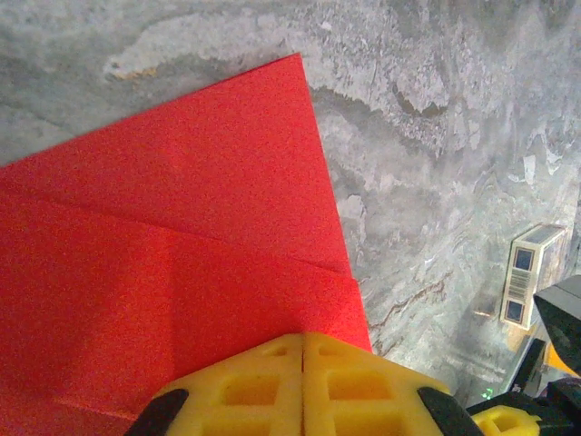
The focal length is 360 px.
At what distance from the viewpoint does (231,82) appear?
67 mm

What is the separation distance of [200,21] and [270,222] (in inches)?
1.60

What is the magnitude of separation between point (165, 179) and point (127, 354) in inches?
1.24

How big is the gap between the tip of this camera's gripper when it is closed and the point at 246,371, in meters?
0.026

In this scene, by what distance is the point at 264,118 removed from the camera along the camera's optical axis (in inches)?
2.88

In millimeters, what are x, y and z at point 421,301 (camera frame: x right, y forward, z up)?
(53, 150, -35)

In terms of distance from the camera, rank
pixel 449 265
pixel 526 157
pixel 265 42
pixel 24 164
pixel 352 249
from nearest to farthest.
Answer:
pixel 24 164, pixel 265 42, pixel 352 249, pixel 449 265, pixel 526 157

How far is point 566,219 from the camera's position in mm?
383

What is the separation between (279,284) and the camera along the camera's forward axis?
0.082 meters

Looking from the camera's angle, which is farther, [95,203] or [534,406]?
[534,406]

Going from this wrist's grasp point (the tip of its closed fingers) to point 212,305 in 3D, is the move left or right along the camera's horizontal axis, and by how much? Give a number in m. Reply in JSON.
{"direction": "left", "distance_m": 0.018}

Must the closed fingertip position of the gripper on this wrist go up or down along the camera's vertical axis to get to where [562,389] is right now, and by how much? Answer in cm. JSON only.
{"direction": "down", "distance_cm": 5.3}

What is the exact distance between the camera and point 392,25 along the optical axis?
0.332 feet

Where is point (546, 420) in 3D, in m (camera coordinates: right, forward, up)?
(0.120, 0.168, -0.096)

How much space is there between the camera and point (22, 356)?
5.2cm

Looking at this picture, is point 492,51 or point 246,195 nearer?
point 246,195

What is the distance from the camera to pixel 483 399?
0.261m

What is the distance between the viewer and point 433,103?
0.414 ft

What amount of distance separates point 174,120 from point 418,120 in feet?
0.290

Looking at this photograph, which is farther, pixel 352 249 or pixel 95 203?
pixel 352 249

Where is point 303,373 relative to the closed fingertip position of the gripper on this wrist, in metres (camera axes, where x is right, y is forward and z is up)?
(0.000, -0.025, 0.005)

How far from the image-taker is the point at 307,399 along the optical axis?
60 mm

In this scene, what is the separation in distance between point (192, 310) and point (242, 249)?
0.015 metres

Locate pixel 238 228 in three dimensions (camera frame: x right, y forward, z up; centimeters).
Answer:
(-1.2, 7.3, -0.2)

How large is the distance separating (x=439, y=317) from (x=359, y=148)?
0.352ft

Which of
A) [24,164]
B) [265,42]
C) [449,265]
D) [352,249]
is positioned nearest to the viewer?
[24,164]

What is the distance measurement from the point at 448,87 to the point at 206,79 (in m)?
0.102
